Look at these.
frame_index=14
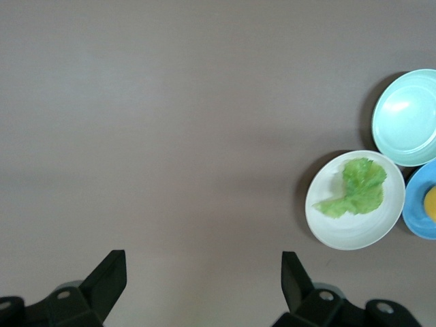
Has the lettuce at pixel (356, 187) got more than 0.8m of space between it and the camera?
no
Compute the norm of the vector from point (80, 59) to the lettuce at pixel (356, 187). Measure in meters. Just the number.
0.611
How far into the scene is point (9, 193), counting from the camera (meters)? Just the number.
0.524
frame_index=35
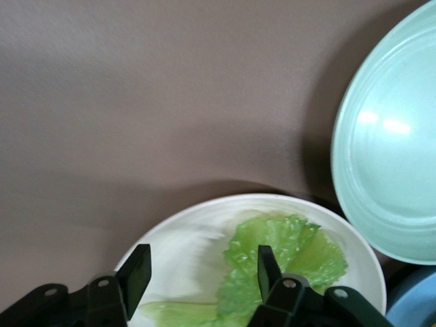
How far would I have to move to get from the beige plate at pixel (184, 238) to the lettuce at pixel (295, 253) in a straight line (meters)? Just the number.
0.085
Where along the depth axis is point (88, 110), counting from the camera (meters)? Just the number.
0.183
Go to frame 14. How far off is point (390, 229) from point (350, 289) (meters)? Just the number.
0.182
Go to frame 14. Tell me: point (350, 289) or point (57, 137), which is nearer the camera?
point (57, 137)
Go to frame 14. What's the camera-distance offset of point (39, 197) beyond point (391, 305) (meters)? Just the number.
0.436
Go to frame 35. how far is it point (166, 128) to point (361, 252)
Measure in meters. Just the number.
0.175
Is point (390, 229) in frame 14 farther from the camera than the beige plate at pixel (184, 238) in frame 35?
yes
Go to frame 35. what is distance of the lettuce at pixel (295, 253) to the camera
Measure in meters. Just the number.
0.199
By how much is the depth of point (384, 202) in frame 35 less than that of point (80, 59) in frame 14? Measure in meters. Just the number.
0.274
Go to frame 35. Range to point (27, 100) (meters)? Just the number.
0.178
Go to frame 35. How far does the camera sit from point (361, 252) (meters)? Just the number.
0.202
